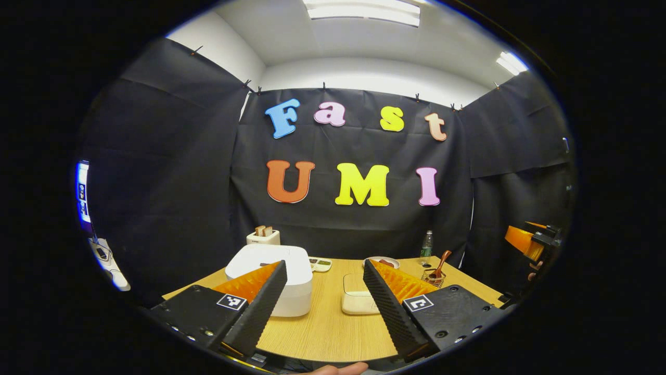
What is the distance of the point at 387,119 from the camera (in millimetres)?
1079

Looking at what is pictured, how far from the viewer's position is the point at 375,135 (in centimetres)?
107.6

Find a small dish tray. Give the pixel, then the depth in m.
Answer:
[320,264], 0.755 m

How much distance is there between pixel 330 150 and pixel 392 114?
583 millimetres

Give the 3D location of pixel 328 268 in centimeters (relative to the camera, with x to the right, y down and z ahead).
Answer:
(-2.7, 43.0, 71.7)

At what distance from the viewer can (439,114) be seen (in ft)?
3.518

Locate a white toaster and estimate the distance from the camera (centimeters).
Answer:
[263,237], 71.7 centimeters

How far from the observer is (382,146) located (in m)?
1.074

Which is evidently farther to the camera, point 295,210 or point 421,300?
point 295,210

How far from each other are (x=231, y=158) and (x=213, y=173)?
0.199 m

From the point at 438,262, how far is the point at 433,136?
100.7 cm

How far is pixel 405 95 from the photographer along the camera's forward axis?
44.03 inches

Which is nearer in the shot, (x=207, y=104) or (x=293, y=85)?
(x=207, y=104)

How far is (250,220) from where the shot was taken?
39.07 inches

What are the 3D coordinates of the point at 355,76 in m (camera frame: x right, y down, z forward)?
(0.207, -1.240, 1.235)

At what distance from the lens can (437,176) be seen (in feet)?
3.294

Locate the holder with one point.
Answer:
[433, 277]

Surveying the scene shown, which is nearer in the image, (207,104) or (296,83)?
(207,104)

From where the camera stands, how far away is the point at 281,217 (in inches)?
39.60

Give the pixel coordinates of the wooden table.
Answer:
[328,333]

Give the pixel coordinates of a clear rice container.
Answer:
(356, 299)

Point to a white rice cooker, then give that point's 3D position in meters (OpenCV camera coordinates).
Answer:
(297, 286), at (-0.079, 0.240, 0.299)

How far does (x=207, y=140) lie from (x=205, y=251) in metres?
0.778
